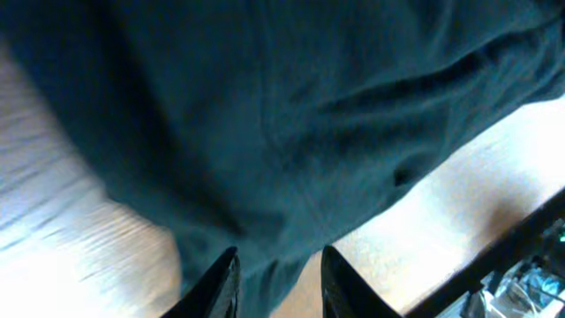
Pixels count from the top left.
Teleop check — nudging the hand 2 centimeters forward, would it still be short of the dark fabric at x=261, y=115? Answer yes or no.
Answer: Yes.
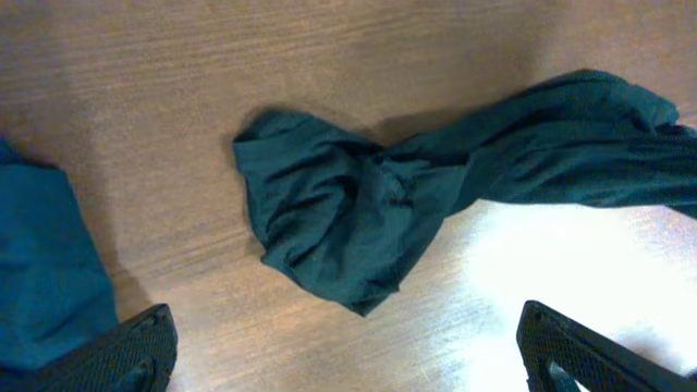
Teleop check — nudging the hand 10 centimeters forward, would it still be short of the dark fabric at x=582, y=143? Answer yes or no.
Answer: Yes.
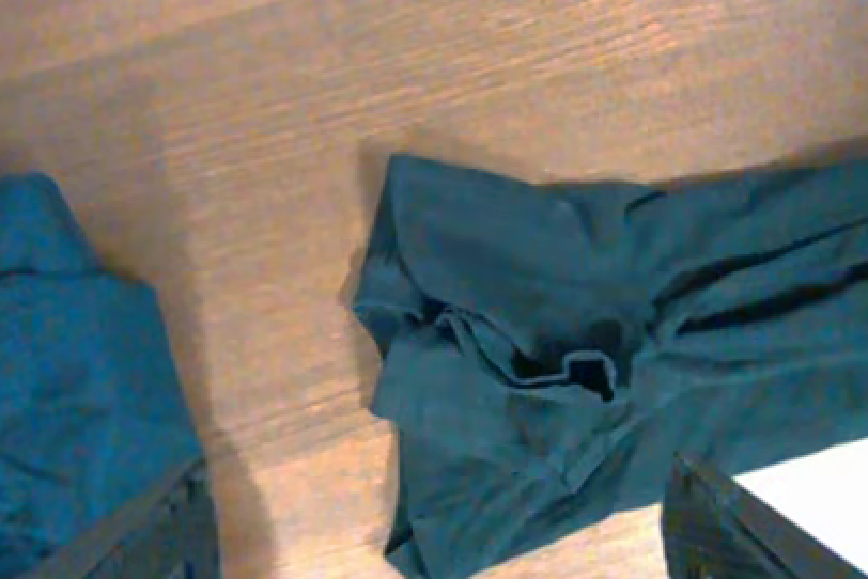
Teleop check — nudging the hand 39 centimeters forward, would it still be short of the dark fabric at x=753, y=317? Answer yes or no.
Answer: No.
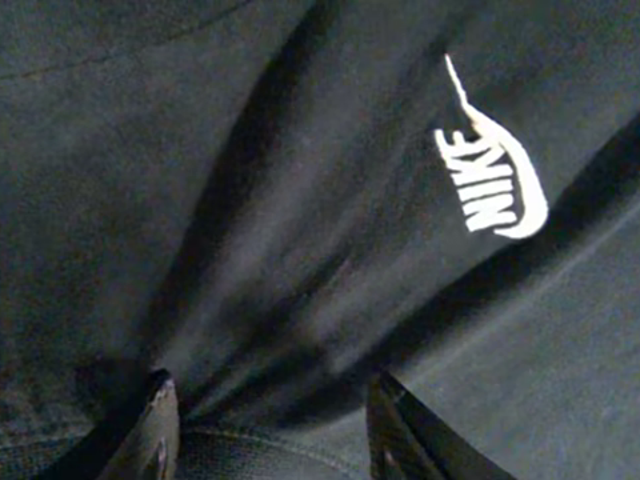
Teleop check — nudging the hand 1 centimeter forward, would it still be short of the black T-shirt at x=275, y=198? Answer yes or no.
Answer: Yes.
